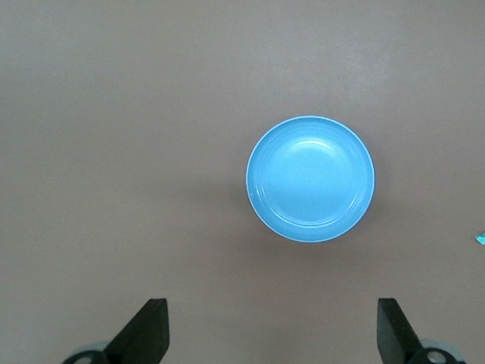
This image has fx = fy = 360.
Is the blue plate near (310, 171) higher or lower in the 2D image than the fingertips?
higher
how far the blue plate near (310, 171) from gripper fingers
0.405m
